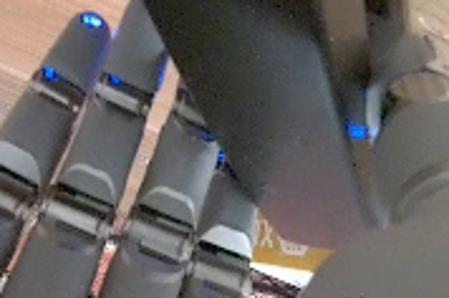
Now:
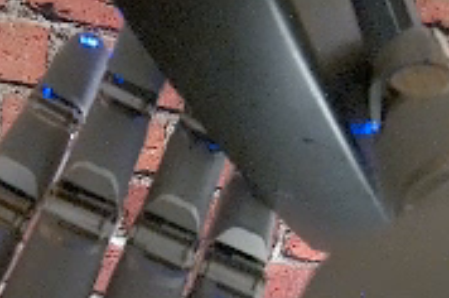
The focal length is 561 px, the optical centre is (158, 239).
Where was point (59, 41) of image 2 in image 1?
out of view
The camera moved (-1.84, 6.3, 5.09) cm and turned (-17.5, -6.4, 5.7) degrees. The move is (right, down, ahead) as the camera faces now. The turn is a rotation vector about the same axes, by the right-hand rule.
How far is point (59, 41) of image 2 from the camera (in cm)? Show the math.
In image 1: out of view, so can't triangulate
Depth by eye ≈ 59.3 cm
